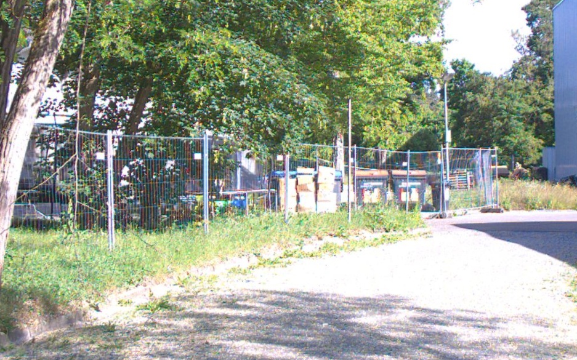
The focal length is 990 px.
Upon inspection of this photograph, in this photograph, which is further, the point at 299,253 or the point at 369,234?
the point at 369,234

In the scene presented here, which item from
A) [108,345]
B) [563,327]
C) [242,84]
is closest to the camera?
[108,345]

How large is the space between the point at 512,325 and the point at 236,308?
3.08 meters

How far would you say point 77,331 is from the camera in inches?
403

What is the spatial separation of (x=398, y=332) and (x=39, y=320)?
353 cm

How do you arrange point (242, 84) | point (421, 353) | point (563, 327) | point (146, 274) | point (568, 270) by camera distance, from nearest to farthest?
1. point (421, 353)
2. point (563, 327)
3. point (146, 274)
4. point (568, 270)
5. point (242, 84)

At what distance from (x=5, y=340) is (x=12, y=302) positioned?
2.16 ft

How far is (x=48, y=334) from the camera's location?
988 centimetres

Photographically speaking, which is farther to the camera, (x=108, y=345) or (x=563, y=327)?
(x=563, y=327)

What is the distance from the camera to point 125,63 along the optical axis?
62.7 feet

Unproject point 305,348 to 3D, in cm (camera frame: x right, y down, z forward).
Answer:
(14, 140, 868)

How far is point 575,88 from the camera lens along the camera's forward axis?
75495 millimetres

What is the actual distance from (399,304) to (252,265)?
18.1 feet

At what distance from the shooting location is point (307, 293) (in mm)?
12342

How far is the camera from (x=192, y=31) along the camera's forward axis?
1936 cm

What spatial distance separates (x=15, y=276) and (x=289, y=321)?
11.2 ft

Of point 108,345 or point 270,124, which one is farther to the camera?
point 270,124

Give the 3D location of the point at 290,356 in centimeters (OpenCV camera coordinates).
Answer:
(2, 139, 824)

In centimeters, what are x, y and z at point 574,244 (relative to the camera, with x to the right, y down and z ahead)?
(570, 122, 1985)

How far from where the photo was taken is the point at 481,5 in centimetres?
2037

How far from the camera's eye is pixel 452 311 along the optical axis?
1071 cm

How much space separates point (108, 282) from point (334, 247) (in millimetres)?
8850

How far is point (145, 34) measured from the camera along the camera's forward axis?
18.6 meters
